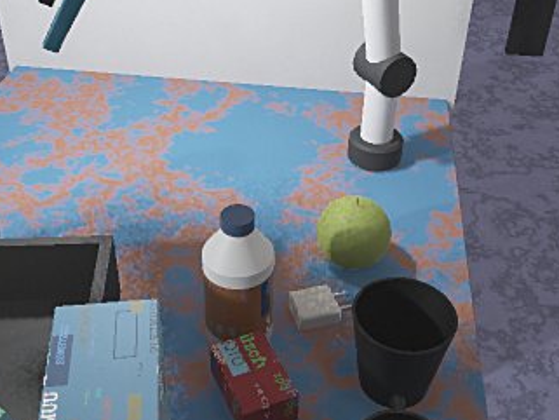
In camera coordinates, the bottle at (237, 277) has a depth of 64.6 cm.
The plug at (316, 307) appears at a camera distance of 72.9 cm.
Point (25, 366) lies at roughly 68.5 cm from the camera.
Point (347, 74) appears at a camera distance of 108.7 cm.
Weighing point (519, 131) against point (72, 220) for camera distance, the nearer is point (72, 220).
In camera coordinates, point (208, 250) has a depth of 66.0 cm.
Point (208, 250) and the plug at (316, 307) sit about 13.4 cm from each other.
